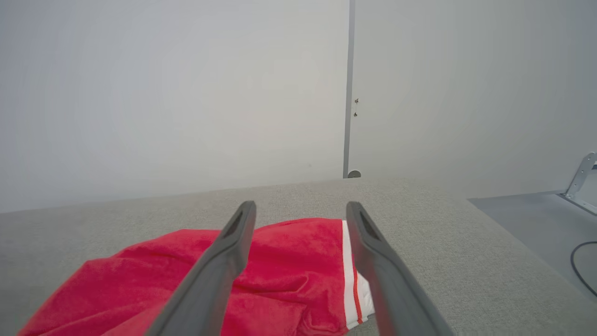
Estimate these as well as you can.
Pixel (510, 155) vs pixel (88, 88): how much deeper into the scene is the first, in cm? Leave out the unit. -> 27.3
How far away does the garment at (280, 270) sit from the point where this was shot, in cm? Leave out the unit. -> 22.3
Between pixel (52, 261) and pixel (60, 167), which is further from where the shot was taken? -> pixel (60, 167)
Find the distance between pixel (208, 34) and the camera. In cm, please. Leave out the unit. -> 49.1
Give the depth of pixel (160, 153) relative to the camera. In cm, please. Leave out the unit. -> 58.8
Give me the direct distance from pixel (88, 88) to pixel (160, 153). In cm, please. Leave out the unit. -> 20.3
Give me the depth of pixel (132, 117). In cm, please. Leave out the unit. -> 54.4
